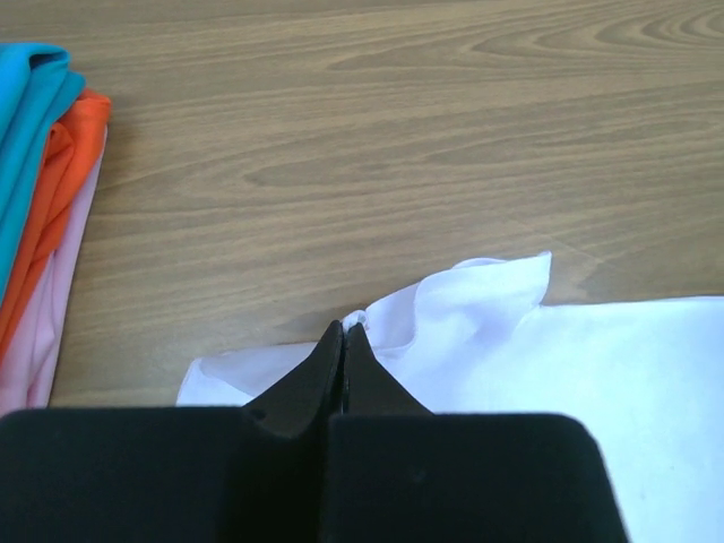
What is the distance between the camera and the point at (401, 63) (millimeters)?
291

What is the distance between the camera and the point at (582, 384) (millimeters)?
269

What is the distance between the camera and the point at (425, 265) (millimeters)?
273

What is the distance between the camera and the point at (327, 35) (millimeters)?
290

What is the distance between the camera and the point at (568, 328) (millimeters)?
272

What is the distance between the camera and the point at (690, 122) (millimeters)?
303

